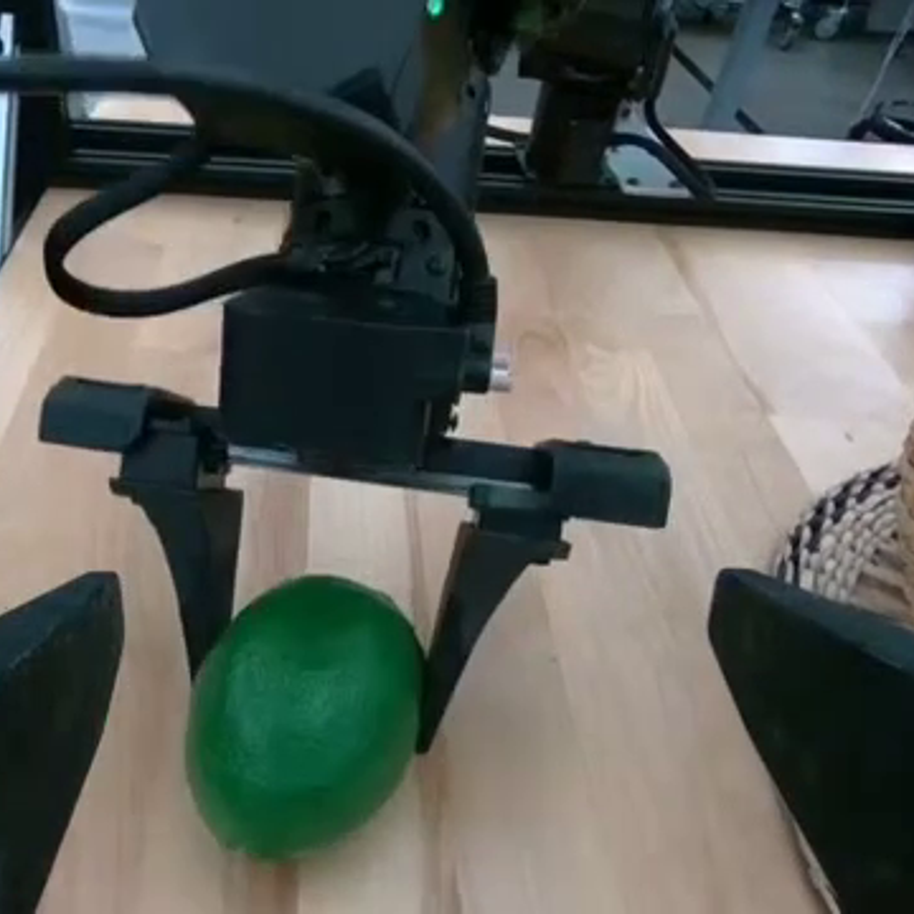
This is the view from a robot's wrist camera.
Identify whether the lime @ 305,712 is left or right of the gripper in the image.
The side of the gripper that the lime @ 305,712 is on is the left.
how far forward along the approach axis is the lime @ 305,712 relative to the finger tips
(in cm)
Looking down the gripper's axis, the fingertips are behind the lime @ 305,712 by 8.9 cm.
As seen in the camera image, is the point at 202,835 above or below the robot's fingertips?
In the camera image, the point at 202,835 is below the robot's fingertips.
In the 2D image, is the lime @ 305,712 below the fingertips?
Yes.
